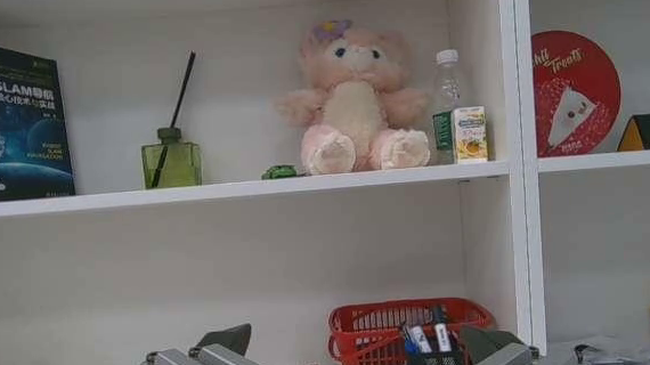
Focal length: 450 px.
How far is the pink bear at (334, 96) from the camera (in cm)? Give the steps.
Actual span ≈ 22.0 cm
Edge pixels: (280, 101), (419, 90)
Span in the image = √((419 - 280)² + (101 - 90)²) = 139 px
Depth = focal length × actual span / span in the image = 450 × 22.0 / 139 = 71.2 cm
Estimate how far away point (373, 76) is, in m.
0.711
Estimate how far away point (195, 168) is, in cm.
78.5
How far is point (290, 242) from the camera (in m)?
0.825
